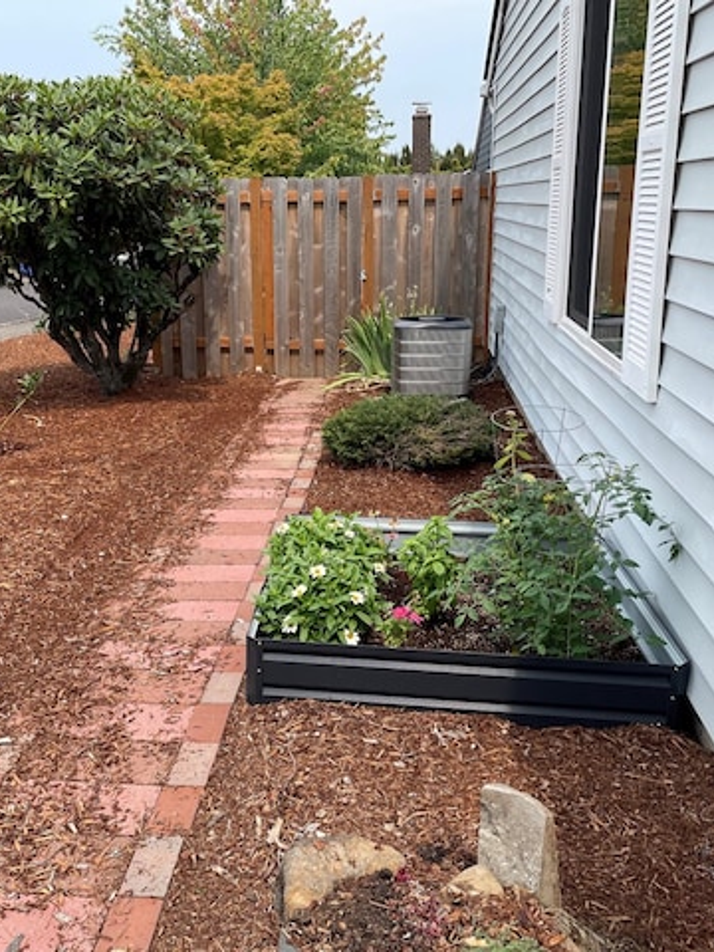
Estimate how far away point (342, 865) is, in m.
1.755
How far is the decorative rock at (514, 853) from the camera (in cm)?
164.9
